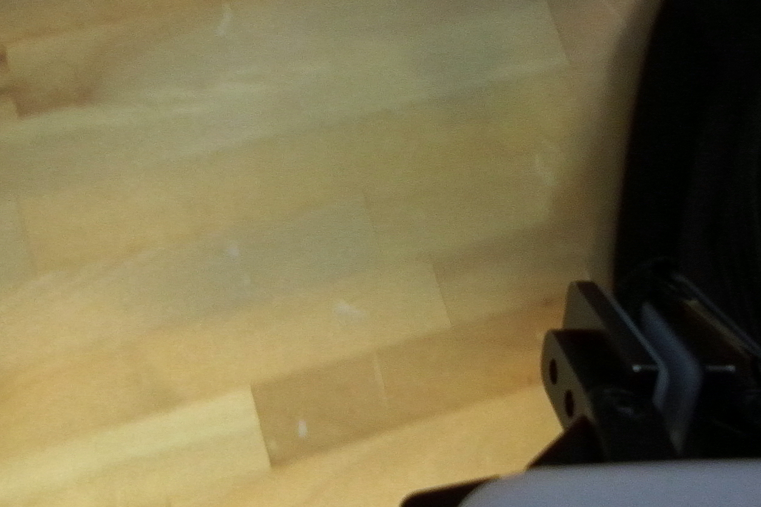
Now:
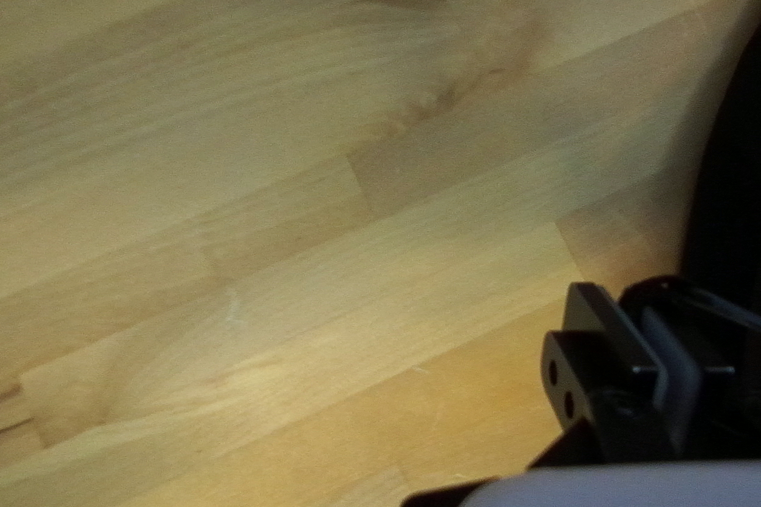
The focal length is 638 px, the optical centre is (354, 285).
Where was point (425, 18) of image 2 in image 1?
out of view
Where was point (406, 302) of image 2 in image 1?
[395, 50]
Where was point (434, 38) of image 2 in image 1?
out of view
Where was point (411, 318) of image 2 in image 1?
[398, 65]
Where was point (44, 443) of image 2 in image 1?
[20, 116]
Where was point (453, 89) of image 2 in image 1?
out of view
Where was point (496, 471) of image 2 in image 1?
[459, 218]
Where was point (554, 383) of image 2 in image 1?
on the gripper
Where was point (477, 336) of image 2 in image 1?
[458, 92]
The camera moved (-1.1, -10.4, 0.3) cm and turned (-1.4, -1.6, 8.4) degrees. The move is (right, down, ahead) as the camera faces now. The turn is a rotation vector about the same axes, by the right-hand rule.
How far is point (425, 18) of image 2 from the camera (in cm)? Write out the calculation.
Same point in image 1: out of view, so can't triangulate
Estimated depth ≈ 25.6 cm
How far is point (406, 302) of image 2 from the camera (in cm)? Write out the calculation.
Same point in image 1: (395, 50)
Lens distortion: small
Corrected for the turn = (395, 50) rotated by (1.4, 1.6, -8.4) degrees = (377, 27)
Disparity in y = 27 - 302 = -275 px
Pixels from centre = 27 - 285 = -258 px
Depth = (focal length · move down - pixels from centre · move ahead) / disparity = (638 · (-10.4) - (-258) · 0.3) / (-275) = (-6635.2 - (-77.4)) / (-275) = -6557.8 / (-275) = 23.8 cm
